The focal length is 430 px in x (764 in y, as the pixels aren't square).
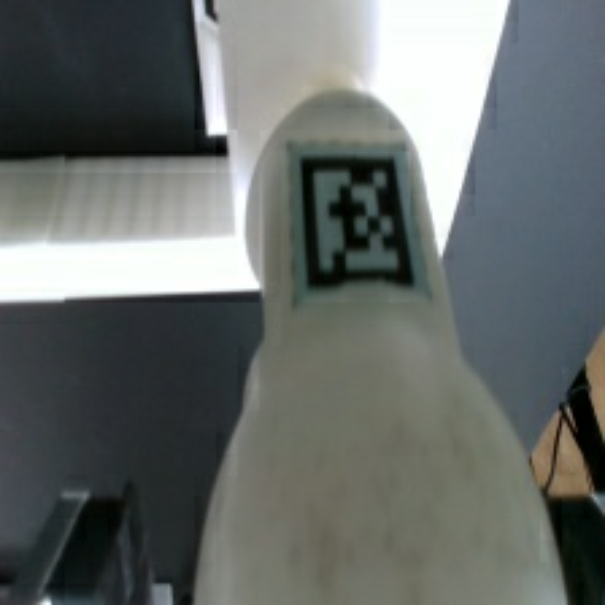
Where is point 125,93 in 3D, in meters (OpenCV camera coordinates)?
(-0.077, -0.049, 0.182)

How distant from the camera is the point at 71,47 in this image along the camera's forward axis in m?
0.171

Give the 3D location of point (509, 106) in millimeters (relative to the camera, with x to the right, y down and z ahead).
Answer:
(95, -51, 202)

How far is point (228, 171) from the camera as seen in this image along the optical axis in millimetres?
197

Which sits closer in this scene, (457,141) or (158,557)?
(457,141)

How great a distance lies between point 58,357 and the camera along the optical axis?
0.852 ft

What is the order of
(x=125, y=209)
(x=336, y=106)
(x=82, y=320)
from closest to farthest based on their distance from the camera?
(x=336, y=106) → (x=125, y=209) → (x=82, y=320)

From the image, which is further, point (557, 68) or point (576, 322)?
point (576, 322)

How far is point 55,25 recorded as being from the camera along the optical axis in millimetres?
166

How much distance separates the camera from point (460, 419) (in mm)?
63

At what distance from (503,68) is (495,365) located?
0.146 metres

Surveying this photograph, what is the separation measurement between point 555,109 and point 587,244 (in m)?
0.073

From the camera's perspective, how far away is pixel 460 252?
0.807 feet

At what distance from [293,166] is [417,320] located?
0.109 feet

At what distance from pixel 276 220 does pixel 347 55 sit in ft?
0.122

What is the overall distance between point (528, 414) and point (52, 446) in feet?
1.170

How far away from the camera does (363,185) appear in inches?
3.59

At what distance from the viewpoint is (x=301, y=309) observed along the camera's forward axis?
0.078 metres

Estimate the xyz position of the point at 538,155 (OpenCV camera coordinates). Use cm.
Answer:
(11.8, -4.1, 21.8)

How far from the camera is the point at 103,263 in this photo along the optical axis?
0.183 metres

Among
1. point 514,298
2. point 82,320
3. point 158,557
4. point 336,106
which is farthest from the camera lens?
point 158,557

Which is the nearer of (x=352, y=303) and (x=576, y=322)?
(x=352, y=303)

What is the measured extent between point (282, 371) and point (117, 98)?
5.77 inches
